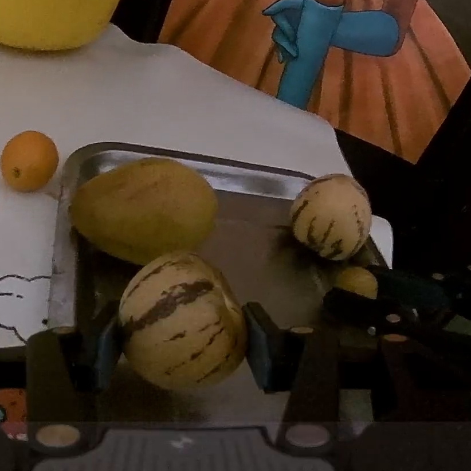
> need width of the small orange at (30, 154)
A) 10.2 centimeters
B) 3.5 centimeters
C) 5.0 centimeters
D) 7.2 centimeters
B
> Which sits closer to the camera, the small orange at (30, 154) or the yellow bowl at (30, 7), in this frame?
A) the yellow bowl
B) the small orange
B
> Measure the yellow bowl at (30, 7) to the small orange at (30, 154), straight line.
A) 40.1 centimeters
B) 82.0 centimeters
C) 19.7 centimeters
C
